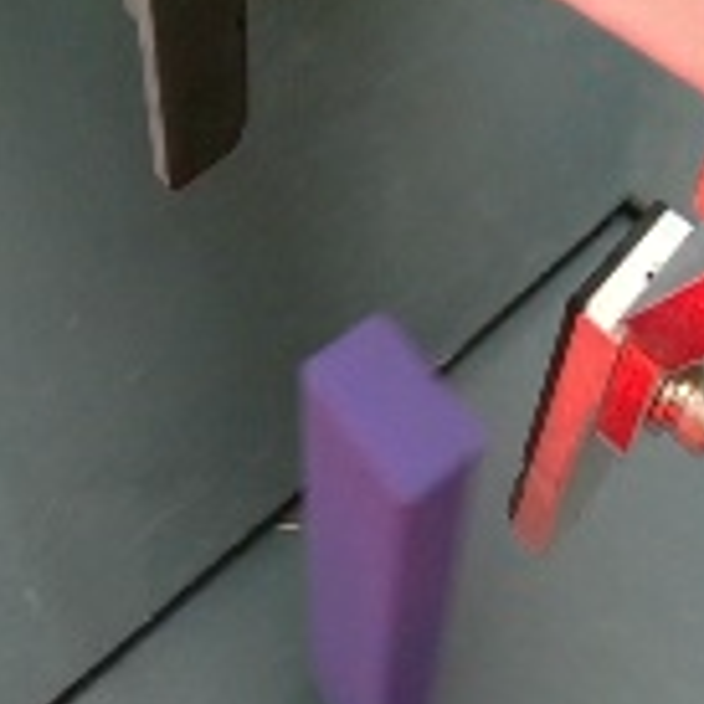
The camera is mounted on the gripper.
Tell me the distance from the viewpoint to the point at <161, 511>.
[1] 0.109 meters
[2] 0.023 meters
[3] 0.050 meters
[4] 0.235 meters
[4] 0.235 meters
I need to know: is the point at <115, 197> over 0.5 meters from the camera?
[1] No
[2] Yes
[1] No
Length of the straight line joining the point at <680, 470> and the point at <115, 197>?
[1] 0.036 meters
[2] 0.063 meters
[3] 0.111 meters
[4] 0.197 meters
[4] 0.197 meters
